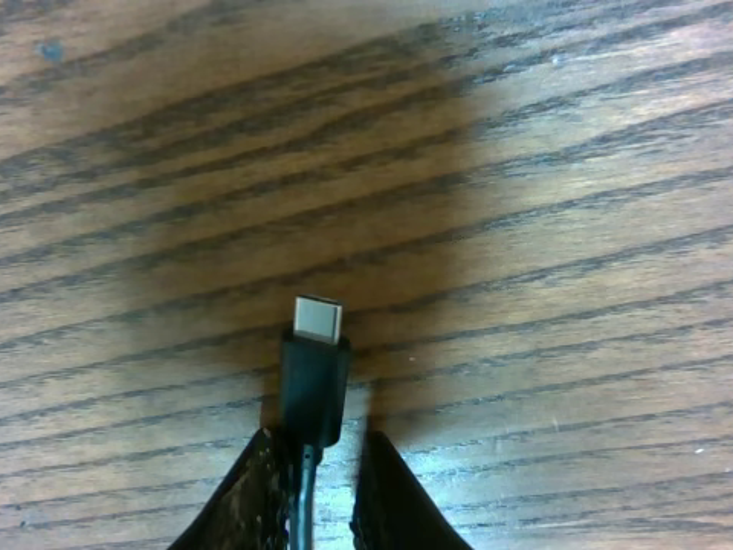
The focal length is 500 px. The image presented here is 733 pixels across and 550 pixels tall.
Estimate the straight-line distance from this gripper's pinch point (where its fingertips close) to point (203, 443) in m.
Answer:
0.03

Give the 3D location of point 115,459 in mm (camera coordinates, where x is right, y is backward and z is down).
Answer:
(-51, -97, 38)

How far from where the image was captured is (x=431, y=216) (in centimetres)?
8.2

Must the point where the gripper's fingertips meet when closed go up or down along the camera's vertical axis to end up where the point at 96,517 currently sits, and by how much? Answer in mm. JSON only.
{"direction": "down", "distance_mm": 18}

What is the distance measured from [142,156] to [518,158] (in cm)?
6.0

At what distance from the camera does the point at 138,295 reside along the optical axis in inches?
3.38

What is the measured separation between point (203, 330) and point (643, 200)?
7.7 centimetres

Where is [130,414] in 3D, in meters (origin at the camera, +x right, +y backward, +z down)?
(-0.046, -0.094, 0.027)

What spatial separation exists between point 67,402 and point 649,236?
11.0 centimetres

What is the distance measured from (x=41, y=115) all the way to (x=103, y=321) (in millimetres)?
36

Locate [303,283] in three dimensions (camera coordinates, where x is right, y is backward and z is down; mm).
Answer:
(-11, -86, 1)

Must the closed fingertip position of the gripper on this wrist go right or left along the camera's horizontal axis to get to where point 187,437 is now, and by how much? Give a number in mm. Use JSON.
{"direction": "left", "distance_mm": 29}

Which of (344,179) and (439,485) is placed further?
(439,485)

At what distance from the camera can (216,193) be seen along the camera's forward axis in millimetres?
80

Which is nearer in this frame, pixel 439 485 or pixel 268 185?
pixel 268 185

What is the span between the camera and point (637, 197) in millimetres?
82

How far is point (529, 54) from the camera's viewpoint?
7.5 cm

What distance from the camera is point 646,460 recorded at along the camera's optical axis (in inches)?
3.90

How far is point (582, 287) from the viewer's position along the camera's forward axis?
0.285 ft

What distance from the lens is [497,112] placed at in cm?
7.7

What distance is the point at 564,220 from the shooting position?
0.08 m

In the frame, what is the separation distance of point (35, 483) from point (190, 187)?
74 millimetres

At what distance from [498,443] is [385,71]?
0.07 m

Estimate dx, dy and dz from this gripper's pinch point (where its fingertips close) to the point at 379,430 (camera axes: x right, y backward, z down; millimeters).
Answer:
(9, -1, -5)
